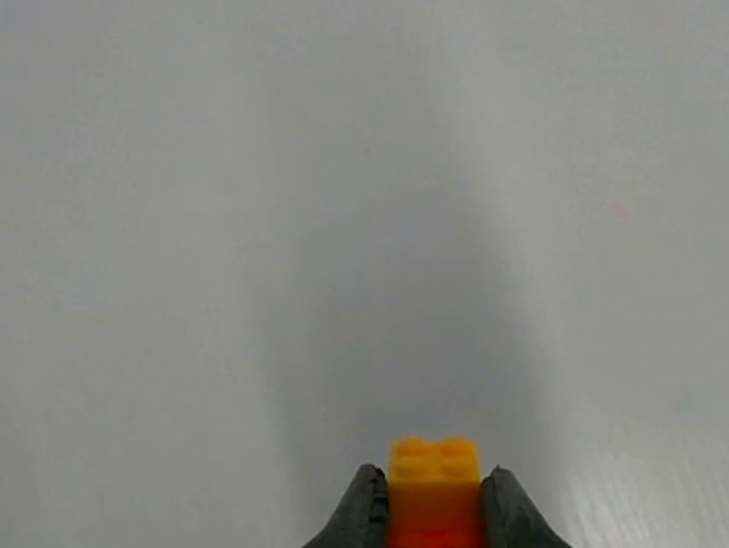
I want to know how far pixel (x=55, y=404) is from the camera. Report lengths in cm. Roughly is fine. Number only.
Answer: 30
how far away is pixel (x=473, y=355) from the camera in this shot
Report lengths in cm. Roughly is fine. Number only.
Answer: 28
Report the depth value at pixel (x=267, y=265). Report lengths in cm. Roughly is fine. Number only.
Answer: 30
